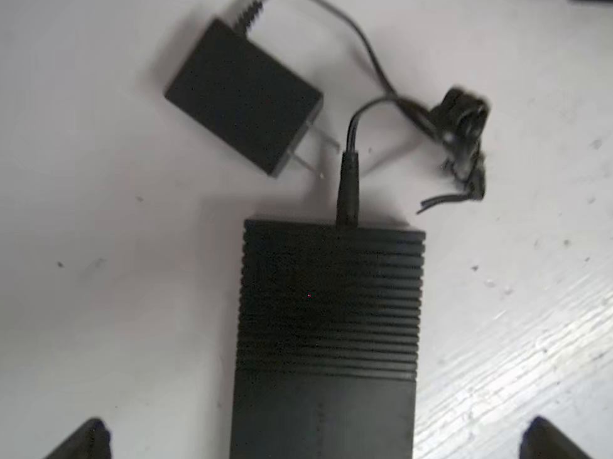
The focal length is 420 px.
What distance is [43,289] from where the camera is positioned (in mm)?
181

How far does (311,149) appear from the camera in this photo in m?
0.176

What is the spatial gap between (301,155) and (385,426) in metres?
0.101

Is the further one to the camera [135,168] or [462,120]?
[135,168]

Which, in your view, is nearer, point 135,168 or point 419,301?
point 419,301

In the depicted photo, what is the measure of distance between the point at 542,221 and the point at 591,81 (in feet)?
0.193

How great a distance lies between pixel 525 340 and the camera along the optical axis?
179 millimetres

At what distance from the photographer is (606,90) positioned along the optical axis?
17.2 cm

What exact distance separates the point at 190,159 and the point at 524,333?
155mm

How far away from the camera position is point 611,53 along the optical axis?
172 mm

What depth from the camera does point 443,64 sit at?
0.173 meters

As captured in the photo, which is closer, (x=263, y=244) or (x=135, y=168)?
(x=263, y=244)

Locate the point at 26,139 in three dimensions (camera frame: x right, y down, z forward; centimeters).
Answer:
(-11.8, -3.6, 17.8)

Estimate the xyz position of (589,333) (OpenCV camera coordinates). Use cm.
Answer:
(11.8, 4.0, 17.8)

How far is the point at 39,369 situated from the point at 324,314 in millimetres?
124

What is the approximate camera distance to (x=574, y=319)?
178 mm

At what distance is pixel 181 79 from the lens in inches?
5.94

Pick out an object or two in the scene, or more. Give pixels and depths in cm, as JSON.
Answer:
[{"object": "black switch", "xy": [323, 350], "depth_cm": 15.4}]
